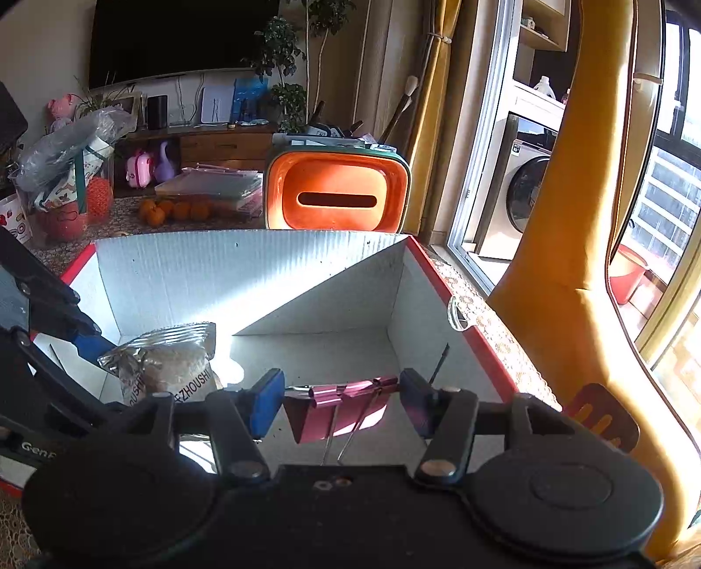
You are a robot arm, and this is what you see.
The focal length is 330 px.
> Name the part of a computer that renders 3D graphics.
The graphics processor (GPU).
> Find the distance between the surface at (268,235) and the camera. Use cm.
Around 24.8cm.
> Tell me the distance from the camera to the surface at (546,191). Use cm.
Around 45.2cm.
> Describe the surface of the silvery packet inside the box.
It is shiny and crinkled, with dark lettering printed on it.
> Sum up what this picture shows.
A black robotic gripper holds a pink binder clip over an open white box with red edges, in a sunlit room with a TV, plants and a washing machine.
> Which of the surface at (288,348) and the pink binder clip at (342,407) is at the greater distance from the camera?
The surface at (288,348).
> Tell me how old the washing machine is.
The photo doesn't show how old the washing machine is.
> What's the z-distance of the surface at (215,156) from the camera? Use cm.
Around 149.4cm.
